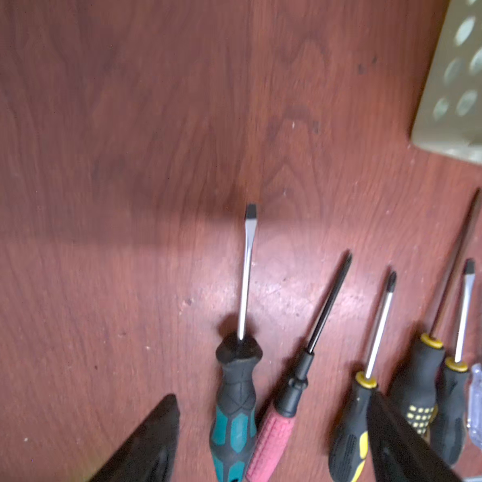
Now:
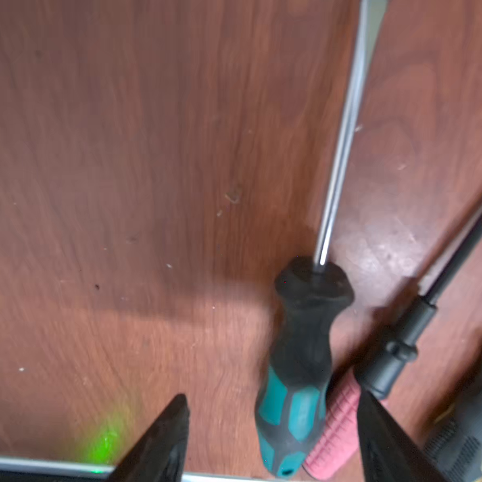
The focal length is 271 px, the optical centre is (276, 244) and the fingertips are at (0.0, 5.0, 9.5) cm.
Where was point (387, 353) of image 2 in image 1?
[289, 386]
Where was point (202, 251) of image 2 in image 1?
[169, 337]
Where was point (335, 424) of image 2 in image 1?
[264, 440]
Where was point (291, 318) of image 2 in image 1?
[226, 373]
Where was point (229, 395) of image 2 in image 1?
[191, 434]
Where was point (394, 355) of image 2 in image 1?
[293, 387]
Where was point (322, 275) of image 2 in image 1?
[243, 344]
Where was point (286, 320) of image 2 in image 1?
[224, 375]
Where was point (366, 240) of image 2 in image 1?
[269, 320]
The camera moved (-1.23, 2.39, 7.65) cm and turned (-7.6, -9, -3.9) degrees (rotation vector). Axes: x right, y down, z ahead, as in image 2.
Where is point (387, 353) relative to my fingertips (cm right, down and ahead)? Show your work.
In image 1: (289, 386)
Lens distortion: small
With the camera's turn undone = (289, 386) rotated by (7.6, 9, 3.9) degrees = (322, 347)
Parallax in x = 322 − 387 = -65 px
Pixels from centre = 322 − 276 = 46 px
Depth = (focal length × move right − pixels from centre × move ahead) ÷ parallax = (271 × (-1.23) − 46 × 7.65) ÷ (-65) = (-333.33 − 351.9) ÷ (-65) = -685.23 ÷ (-65) = 10.5 cm
Right of the camera ≈ 4.3 cm
Down from the camera ≈ 3.9 cm
Offset = (right, down, depth) − fingertips = (4.3, 3.9, 10.5) − (0.0, 5.0, 9.5) = (4.3, -1.1, 1.0) cm
Between the fingers? maybe
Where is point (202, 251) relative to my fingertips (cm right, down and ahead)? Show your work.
In image 1: (169, 337)
Lens distortion: small, but non-square pixels can throw off triangulation
Depth ≈ 10.4 cm
Right of the camera = (x − centre x) × depth ÷ focal length = (202 − 276) × 10.4 ÷ 271 = -2.8 cm
Down from the camera = (y − centre y) × depth ÷ focal length = (251 − 244) × 10.4 ÷ 271 = 0.3 cm
Offset = (right, down, depth) − fingertips = (-2.8, 0.3, 10.4) − (0.0, 5.0, 9.5) = (-2.8, -4.7, 0.9) cm
Between the fingers? no
